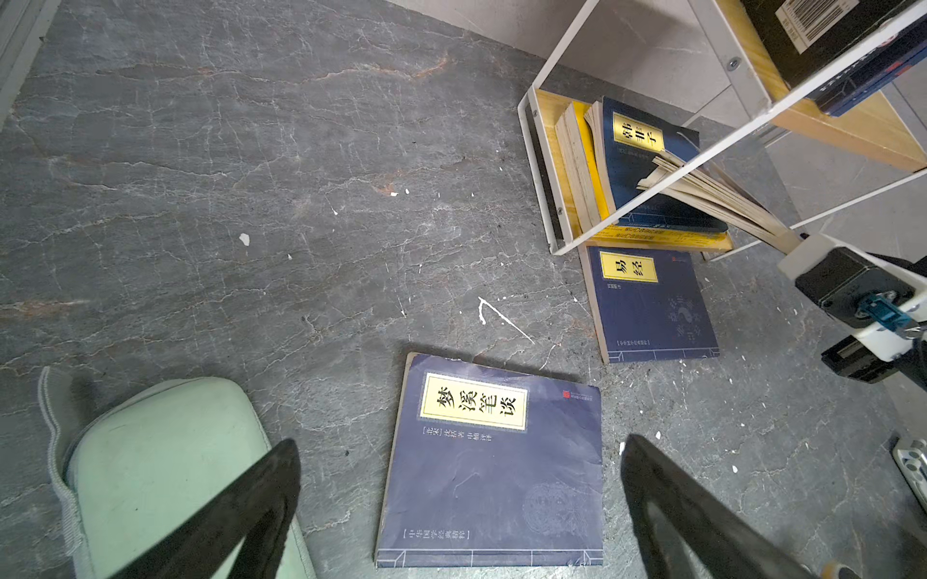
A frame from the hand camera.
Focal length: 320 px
### If the yellow cover label at (465,401) were picked up and set down at the blue book at (639,133), which way would it have moved across the image: left or right?
right

### Compared with the navy book at (494,477), is the blue book at (639,133) down or up in the picture?
up

### For the blue book at (639,133), the stationary target, which direction must the navy book at (494,477) be moved horizontally in the image?
right

